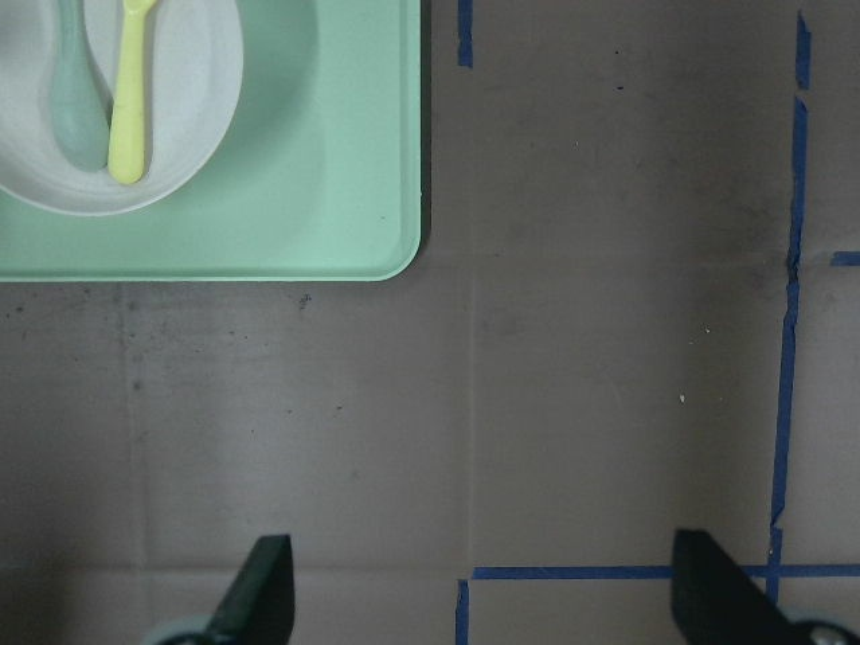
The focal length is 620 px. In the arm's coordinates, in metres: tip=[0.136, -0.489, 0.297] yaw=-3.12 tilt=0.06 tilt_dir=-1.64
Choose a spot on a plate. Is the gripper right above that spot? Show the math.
Plate: pixel (195, 34)
Going straight down, the gripper lands at: (451, 386)
Gap right in the image ≈ -0.169 m
Gap up in the image ≈ 0.248 m
Image right, in the arm's axes = (cos(yaw), sin(yaw)) = (cos(-3.12), sin(-3.12)) = (-1.000, -0.022)
Image up, in the arm's axes = (-sin(yaw), cos(yaw)) = (0.022, -1.000)
Move = gap right × image right + gap up × image up = -0.169 × (-1.000, -0.022) + 0.248 × (0.022, -1.000) = (0.174, -0.244) m
Target = tip + move = (0.136, -0.489) + (0.174, -0.244) = (0.310, -0.733) m
Length of the move = √(0.174² + (-0.244)²) = 0.300 m
Lined up (within 0.02 m)? 0.300 ≥ 0.02, so no
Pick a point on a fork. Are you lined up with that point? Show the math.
Fork: pixel (126, 151)
Going straight down, the gripper lands at: (451, 386)
Gap right in the image ≈ -0.217 m
Gap up in the image ≈ 0.169 m
Image right, in the arm's axes = (cos(yaw), sin(yaw)) = (cos(-3.12), sin(-3.12)) = (-1.000, -0.022)
Image up, in the arm's axes = (-sin(yaw), cos(yaw)) = (0.022, -1.000)
Move = gap right × image right + gap up × image up = -0.217 × (-1.000, -0.022) + 0.169 × (0.022, -1.000) = (0.221, -0.164) m
Target = tip + move = (0.136, -0.489) + (0.221, -0.164) = (0.357, -0.653) m
Length of the move = √(0.221² + (-0.164)²) = 0.275 m
Lined up (within 0.02 m)? 0.275 ≥ 0.02, so no
